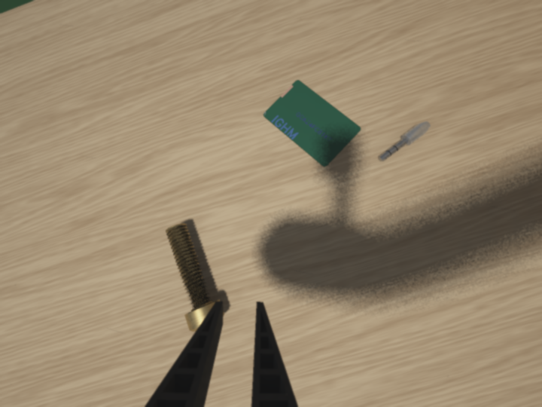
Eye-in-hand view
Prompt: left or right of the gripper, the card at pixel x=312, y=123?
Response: Right

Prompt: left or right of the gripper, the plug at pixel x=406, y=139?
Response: Right

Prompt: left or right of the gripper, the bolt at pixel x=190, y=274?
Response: Left

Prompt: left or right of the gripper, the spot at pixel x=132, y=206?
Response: Left

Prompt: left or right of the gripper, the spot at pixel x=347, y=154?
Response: Right

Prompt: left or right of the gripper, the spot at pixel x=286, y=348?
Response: Right

